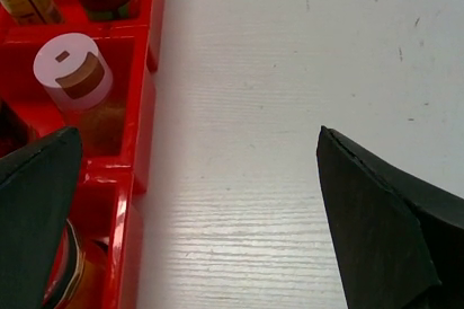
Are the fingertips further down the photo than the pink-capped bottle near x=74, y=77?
Yes.
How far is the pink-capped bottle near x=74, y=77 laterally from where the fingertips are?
Probably 9.0 centimeters left.
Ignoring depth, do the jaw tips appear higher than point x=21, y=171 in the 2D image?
Yes.
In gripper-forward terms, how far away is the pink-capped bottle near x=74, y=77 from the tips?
Around 11.2 centimeters to go.
